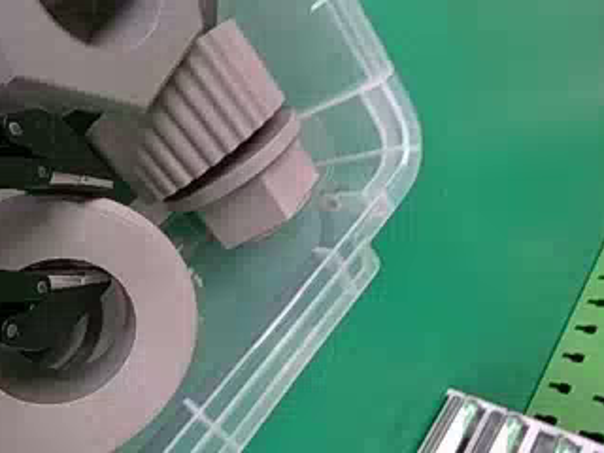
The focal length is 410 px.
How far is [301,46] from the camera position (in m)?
0.230

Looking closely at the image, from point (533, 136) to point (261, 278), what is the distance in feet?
1.683

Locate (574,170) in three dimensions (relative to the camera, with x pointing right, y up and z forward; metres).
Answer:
(0.408, 0.084, 0.635)

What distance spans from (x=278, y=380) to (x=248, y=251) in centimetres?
8.9

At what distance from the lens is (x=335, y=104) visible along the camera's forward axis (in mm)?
243

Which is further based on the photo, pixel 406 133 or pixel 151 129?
pixel 406 133

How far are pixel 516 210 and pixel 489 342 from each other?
0.570 ft

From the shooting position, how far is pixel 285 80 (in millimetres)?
254

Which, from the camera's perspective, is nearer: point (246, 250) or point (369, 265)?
point (369, 265)

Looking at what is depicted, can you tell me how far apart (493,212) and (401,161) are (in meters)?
0.346

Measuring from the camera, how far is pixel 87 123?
0.636ft

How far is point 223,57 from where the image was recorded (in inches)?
7.73

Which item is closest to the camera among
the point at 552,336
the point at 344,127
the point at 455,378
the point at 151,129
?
the point at 151,129

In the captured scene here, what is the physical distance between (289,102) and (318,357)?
0.222 m

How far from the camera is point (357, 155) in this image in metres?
0.252

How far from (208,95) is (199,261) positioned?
12.7cm

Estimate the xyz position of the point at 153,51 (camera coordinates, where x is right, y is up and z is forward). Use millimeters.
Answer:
(-61, 72, 165)

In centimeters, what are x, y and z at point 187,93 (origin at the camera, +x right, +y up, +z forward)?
(-5.4, 6.2, 18.8)

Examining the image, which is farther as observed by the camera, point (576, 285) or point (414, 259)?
point (576, 285)

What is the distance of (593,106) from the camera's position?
676 mm

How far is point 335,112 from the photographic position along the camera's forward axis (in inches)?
9.71

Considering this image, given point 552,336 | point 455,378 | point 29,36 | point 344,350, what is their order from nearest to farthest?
1. point 29,36
2. point 344,350
3. point 455,378
4. point 552,336

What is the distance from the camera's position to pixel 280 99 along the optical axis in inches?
8.92
